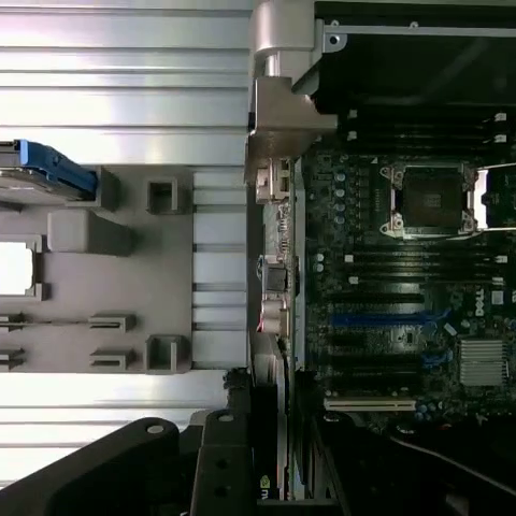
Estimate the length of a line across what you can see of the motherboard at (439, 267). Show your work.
Physical size ≈ 25.8 cm
Opposite edges: (437, 158), (443, 420)
Size in pixels = √((443 − 437)² + (420 − 158)²) = 262 px
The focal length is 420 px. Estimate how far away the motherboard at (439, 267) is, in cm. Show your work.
Distance from the camera = focal length × physical size / size in pixels = 420 × 25.8 / 262 = 41.4 cm
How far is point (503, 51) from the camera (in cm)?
30.2
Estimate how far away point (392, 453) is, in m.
0.10
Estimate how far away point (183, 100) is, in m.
0.43
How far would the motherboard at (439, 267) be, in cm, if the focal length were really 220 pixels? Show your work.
Distance from the camera = focal length × physical size / size in pixels = 220 × 25.8 / 262 = 21.7 cm
